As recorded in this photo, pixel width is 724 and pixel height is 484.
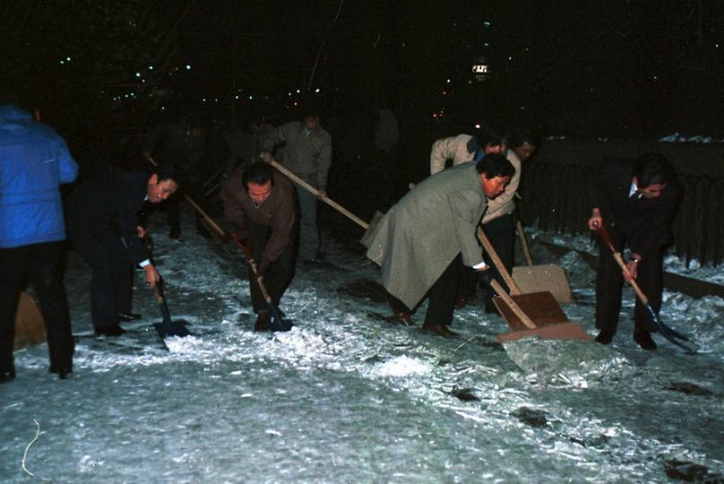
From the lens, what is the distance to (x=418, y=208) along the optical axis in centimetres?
581

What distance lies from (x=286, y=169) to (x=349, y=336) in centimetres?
276

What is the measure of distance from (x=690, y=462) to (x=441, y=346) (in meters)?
2.18

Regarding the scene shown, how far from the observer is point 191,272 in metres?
8.25

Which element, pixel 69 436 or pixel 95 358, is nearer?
pixel 69 436

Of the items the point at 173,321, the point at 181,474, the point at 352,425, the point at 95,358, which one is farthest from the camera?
the point at 173,321

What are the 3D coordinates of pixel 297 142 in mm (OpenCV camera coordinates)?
(-733, -1133, 8562)

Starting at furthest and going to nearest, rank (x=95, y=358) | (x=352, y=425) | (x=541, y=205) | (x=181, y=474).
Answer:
(x=541, y=205)
(x=95, y=358)
(x=352, y=425)
(x=181, y=474)

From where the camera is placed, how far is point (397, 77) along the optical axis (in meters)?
21.9

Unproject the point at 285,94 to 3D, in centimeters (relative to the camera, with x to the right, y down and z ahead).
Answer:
(-298, -573, 2906)

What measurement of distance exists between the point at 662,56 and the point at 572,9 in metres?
1.61

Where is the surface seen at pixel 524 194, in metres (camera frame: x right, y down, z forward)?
(2.16, -0.62, 9.94)

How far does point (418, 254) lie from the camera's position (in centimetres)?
588

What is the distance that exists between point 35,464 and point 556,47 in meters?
10.1

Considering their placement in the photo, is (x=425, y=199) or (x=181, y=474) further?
(x=425, y=199)

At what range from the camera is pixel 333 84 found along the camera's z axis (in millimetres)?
26625

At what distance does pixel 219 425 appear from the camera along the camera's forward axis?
4164mm

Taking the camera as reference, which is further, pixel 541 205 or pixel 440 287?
pixel 541 205

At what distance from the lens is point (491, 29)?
16.8 m

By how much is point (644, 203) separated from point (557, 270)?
162 centimetres

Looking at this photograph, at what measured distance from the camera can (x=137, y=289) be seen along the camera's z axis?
7457mm

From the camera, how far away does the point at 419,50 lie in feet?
64.8

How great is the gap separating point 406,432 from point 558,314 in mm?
2154
